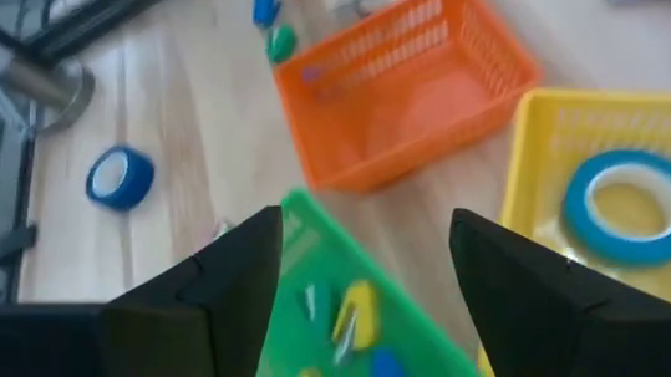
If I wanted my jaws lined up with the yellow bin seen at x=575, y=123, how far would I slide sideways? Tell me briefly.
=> About 13.0 centimeters right, I think.
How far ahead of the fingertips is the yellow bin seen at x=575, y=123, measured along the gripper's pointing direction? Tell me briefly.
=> Around 12.6 centimeters forward.
